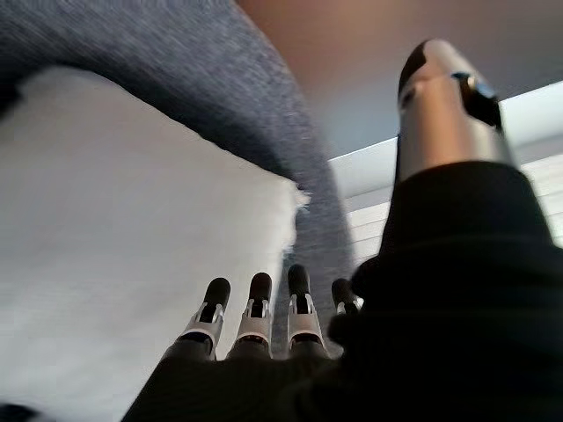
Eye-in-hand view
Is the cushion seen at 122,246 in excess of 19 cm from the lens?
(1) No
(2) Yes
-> 2
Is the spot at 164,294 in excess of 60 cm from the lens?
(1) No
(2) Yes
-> 1
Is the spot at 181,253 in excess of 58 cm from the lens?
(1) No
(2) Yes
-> 1
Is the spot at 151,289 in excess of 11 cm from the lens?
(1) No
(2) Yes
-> 2
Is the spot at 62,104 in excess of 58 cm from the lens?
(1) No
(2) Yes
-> 1
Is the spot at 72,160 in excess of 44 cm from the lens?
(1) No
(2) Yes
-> 1
